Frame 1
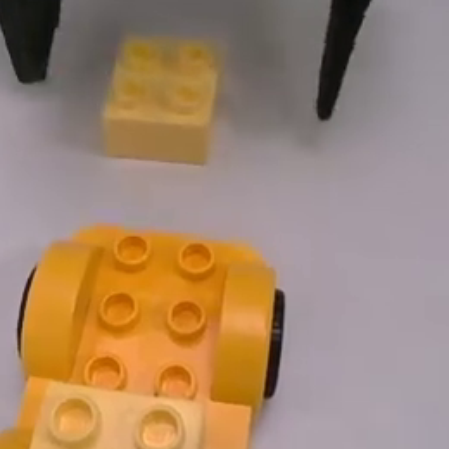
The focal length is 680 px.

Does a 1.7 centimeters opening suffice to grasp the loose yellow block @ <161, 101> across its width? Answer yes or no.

no

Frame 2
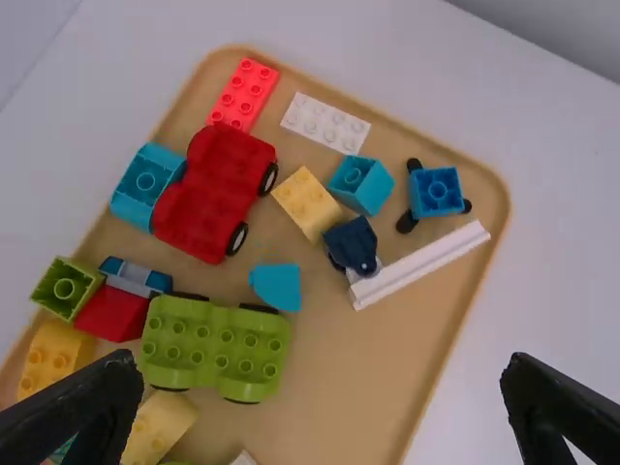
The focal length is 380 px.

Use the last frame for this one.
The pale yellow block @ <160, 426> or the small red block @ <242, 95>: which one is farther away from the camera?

small red block

